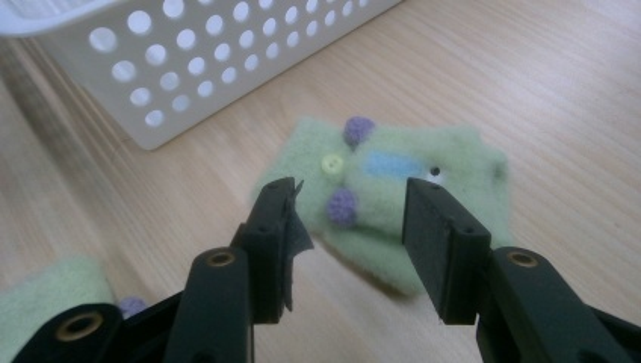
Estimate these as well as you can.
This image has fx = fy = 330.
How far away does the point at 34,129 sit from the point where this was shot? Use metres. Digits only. 0.189
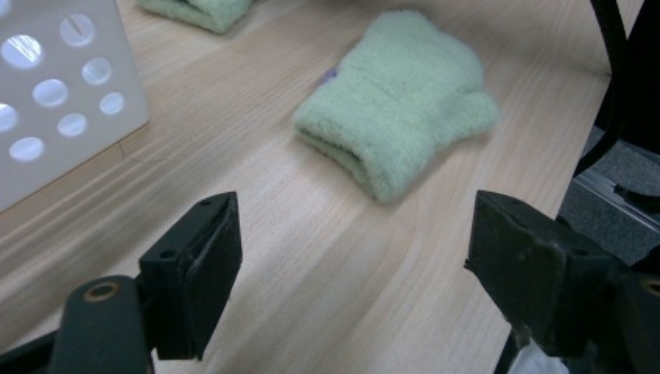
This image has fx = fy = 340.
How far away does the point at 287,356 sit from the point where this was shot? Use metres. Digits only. 0.112
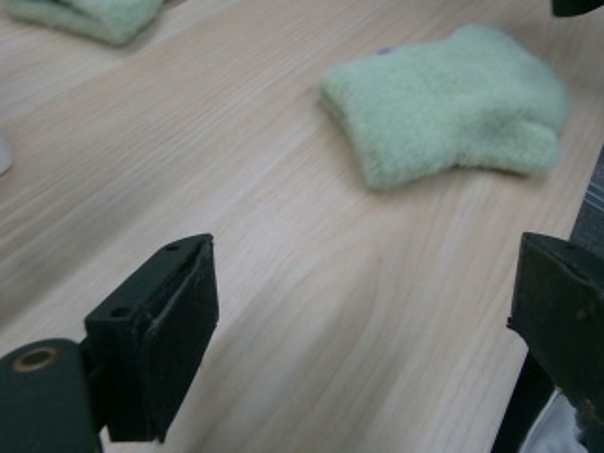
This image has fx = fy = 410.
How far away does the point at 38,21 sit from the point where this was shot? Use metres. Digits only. 0.177
